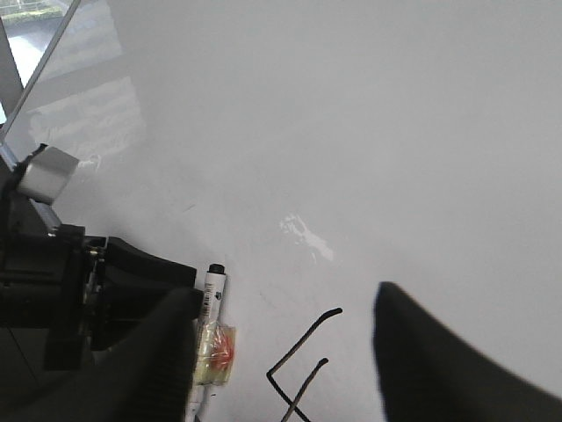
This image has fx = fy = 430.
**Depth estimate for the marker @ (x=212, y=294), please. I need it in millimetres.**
It's roughly 357 mm from the lens.

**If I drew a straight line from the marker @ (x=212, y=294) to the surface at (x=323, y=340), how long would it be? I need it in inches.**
Roughly 3.9 in in a straight line.

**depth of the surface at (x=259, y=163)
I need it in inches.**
About 15.5 in.

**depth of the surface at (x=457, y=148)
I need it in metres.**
Roughly 0.299 m.

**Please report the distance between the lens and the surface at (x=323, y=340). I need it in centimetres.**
It's about 32.0 cm away.

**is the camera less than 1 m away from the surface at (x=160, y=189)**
yes

